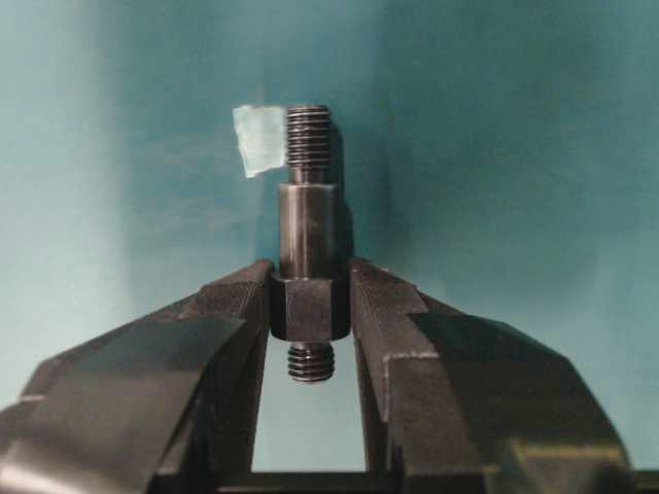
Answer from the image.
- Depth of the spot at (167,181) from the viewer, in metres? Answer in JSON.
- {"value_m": 0.151}
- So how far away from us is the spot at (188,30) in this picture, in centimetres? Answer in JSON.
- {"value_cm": 14.2}
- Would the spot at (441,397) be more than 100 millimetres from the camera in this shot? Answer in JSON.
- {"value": false}
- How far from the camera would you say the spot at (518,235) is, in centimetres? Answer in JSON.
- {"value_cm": 16.0}
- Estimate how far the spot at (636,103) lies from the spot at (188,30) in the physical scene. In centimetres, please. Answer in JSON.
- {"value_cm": 10.0}
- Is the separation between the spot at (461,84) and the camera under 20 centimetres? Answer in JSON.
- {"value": true}
